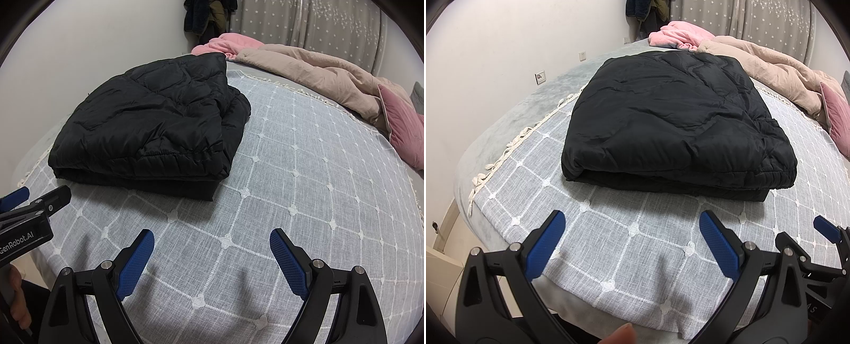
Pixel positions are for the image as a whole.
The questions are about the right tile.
camera depth of the bedspread located at (x=638, y=238)	185 mm
the spot at pixel (x=674, y=154) observed depth	151 mm
distance from camera to the spot at pixel (x=599, y=125)	177 mm
the spot at pixel (x=576, y=138) camera depth	177 mm
the spot at pixel (x=686, y=167) depth value	156 mm
direct distance the spot at pixel (x=730, y=195)–the bedspread located at (x=638, y=238)	133 mm
the spot at pixel (x=702, y=148) z distance from camera	146 mm
range to the spot at pixel (x=666, y=137)	154 mm
